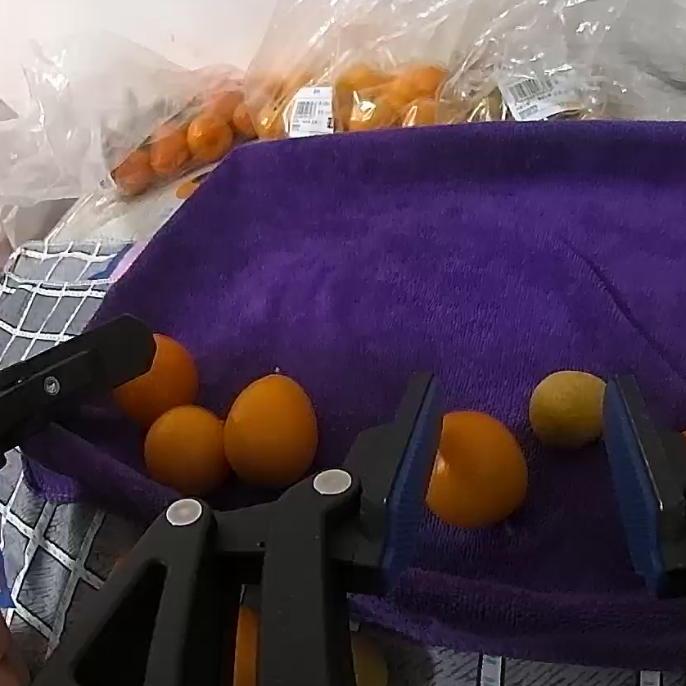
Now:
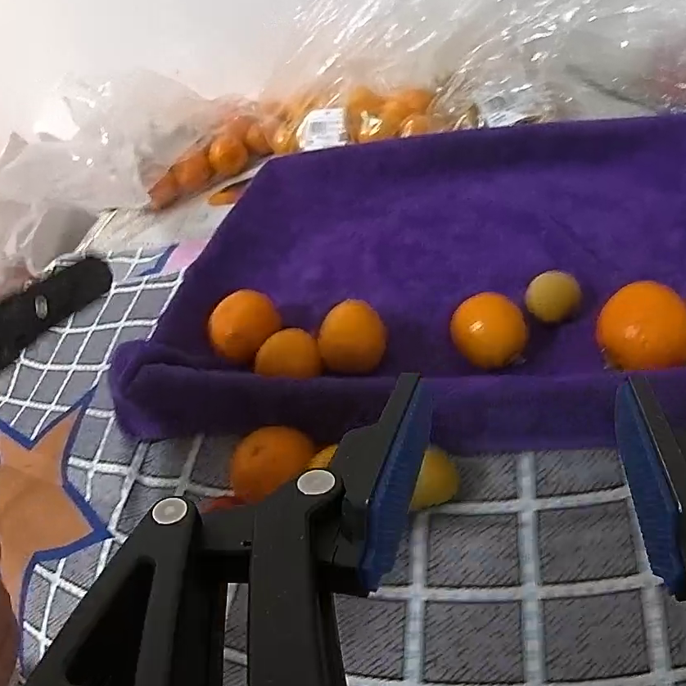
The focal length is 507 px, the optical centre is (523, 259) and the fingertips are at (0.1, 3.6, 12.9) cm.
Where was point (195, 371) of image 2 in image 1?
[79, 444]
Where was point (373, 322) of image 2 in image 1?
[302, 414]
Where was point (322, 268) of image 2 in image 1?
[268, 305]
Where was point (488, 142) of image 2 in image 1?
[510, 141]
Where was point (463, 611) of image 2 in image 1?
out of view
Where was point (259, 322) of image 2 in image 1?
[166, 383]
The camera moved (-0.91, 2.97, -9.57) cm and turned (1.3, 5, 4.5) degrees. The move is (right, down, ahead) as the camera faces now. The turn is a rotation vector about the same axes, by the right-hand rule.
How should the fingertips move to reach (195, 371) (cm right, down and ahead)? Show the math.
In image 1: (79, 444)
Lens distortion: too large to triangulate
Depth ~ 20.1 cm
Right of the camera ~ -15.7 cm
Down from the camera ~ 5.3 cm
From the fingertips = (right, down, depth) - fingertips = (-15.7, 5.3, 20.1) - (0.1, 3.6, 12.9) = (-15.8, 1.7, 7.2) cm
Is that point where the fingertips would close? no
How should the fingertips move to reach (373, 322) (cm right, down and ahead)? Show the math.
In image 1: (302, 414)
Lens distortion: too large to triangulate
Depth ~ 23.0 cm
Right of the camera ~ -7.0 cm
Down from the camera ~ 3.0 cm
From the fingertips = (right, down, depth) - fingertips = (-7.0, 3.0, 23.0) - (0.1, 3.6, 12.9) = (-7.1, -0.6, 10.1) cm
Is that point where the fingertips would close? no
